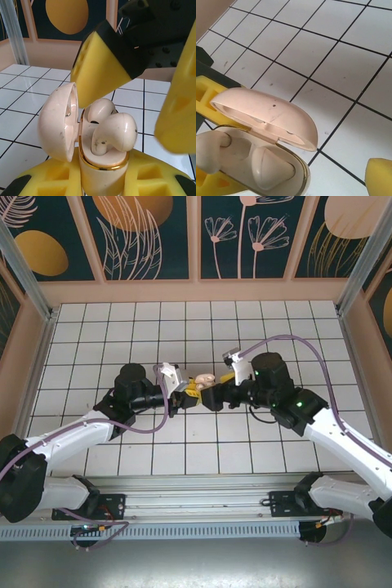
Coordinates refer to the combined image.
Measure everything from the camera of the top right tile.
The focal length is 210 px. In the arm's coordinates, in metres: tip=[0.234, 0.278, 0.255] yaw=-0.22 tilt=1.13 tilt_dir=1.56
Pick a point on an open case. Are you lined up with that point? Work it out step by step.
Open case: pixel (279, 179)
Going straight down, the gripper lands at: (270, 171)
Gap right in the image ≈ 0.006 m
Gap up in the image ≈ -0.006 m
Image right, in the arm's axes = (cos(yaw), sin(yaw)) = (cos(-0.22), sin(-0.22)) = (0.976, -0.218)
Image up, in the arm's axes = (-sin(yaw), cos(yaw)) = (0.218, 0.976)
Move = gap right * image right + gap up * image up = 0.006 * (0.976, -0.218) + (-0.006) * (0.218, 0.976) = (0.005, -0.007) m
New position = tip + move = (0.234, 0.278) + (0.005, -0.007) = (0.239, 0.271) m
Distance to move = sqrt(0.005^2 + (-0.007)^2) = 0.009 m
Lined up (within 0.02 m)? 0.009 < 0.02, so yes
